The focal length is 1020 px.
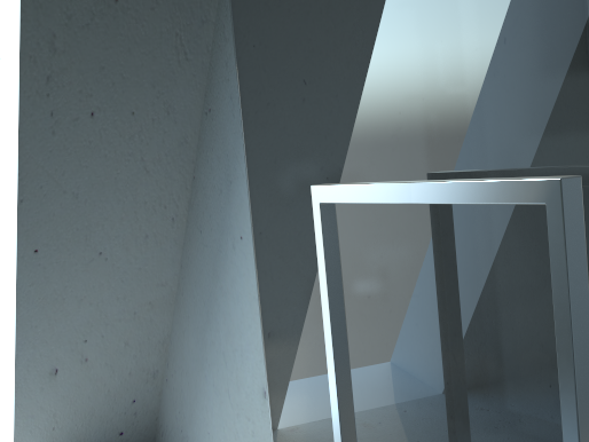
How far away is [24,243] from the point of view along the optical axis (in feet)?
8.23

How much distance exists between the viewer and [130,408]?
3054 millimetres

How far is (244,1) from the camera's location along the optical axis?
85.4 inches

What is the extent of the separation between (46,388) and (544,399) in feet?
5.96

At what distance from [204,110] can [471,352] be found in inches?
45.1

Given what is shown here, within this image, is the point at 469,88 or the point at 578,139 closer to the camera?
the point at 578,139

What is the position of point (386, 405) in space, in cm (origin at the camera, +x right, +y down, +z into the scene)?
(16, 33, 180)

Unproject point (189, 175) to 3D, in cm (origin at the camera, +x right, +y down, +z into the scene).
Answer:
(-27, -11, 259)

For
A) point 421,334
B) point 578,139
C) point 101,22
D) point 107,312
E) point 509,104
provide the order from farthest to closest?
point 107,312 → point 101,22 → point 421,334 → point 509,104 → point 578,139

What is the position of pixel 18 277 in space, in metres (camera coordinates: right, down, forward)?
(-0.70, 0.14, 2.57)

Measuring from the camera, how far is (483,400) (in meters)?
1.52

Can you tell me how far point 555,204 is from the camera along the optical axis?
113cm

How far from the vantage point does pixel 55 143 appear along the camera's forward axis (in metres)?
2.37

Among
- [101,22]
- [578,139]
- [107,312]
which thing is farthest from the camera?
[107,312]

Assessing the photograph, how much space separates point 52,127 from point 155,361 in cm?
90

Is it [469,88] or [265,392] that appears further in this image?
[265,392]

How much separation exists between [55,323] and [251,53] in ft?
3.28

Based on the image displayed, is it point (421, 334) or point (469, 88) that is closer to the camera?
point (469, 88)

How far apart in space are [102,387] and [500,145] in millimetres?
1846

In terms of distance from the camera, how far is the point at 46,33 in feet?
7.17

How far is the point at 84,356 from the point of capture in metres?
2.84

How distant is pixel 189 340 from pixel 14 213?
599 millimetres

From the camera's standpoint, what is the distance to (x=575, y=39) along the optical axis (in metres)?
1.25
